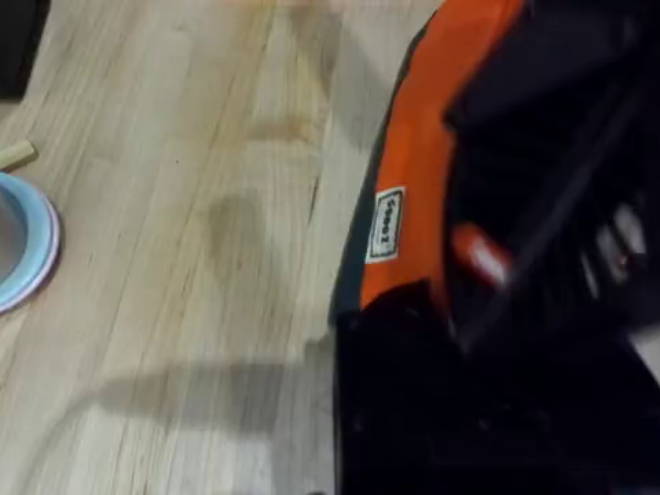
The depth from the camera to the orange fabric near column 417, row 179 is 8.0 inches.
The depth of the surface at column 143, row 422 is 9.6 inches.
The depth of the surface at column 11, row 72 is 11.4 inches.
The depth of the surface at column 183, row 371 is 10.0 inches.
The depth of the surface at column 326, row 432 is 9.8 inches.
